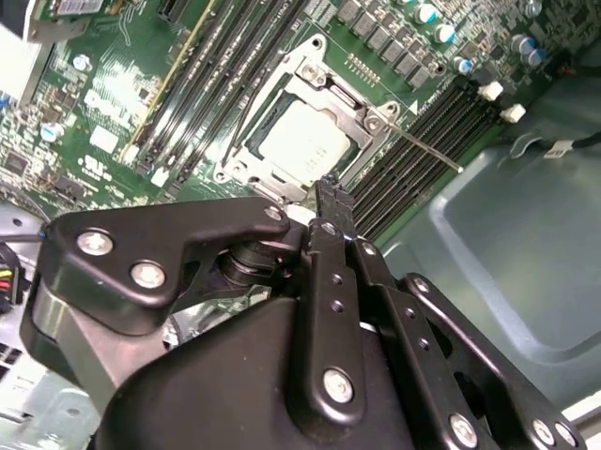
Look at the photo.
Range to point x=531, y=417? A rough figure will do.
8cm
how far away is point x=531, y=417 from point x=367, y=47
A rough figure will do.
18cm
From the camera, how far is point x=356, y=195? A rough figure will do.
24cm
In three-dimensional space, how far apart are point x=437, y=348 and point x=185, y=202? A rough figure will do.
7cm
Distance of point x=40, y=297 from the lens? A rough figure will do.
7cm
How far from point x=356, y=195 is point x=318, y=397? A rough figure will do.
19cm
